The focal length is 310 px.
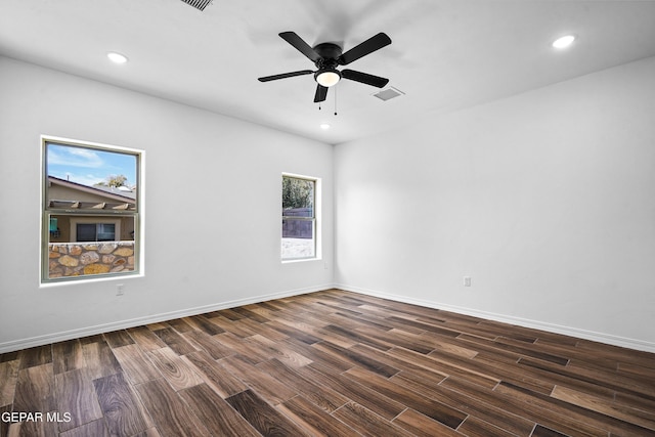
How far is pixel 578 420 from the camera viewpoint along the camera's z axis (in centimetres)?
195

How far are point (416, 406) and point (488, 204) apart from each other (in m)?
2.93

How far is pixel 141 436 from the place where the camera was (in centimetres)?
179

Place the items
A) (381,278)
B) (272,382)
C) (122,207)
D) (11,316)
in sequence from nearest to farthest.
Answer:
(272,382) → (11,316) → (122,207) → (381,278)

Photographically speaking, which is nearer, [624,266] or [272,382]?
[272,382]

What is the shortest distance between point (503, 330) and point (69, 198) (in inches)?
204

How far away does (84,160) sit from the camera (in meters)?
3.52

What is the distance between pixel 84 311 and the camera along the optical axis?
3363 mm

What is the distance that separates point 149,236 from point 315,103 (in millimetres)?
2727

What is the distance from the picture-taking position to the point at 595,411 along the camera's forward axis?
6.68 feet

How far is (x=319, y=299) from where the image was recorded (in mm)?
5117

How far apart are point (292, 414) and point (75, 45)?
11.9ft

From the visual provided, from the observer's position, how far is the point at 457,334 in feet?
11.4

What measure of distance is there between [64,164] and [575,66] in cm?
556

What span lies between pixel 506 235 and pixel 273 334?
10.2 feet

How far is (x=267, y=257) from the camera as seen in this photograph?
5031 millimetres

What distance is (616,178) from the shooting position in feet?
10.5

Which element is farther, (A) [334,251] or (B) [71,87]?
(A) [334,251]

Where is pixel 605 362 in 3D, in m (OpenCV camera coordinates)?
(2.48, 1.29, 2.75)

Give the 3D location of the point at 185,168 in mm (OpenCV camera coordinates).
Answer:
(-1910, -676, 4145)

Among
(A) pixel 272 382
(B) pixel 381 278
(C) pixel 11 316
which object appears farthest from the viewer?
(B) pixel 381 278

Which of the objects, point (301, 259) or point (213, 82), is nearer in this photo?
point (213, 82)

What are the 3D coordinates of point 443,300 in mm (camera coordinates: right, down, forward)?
(1698, 1197, 4496)
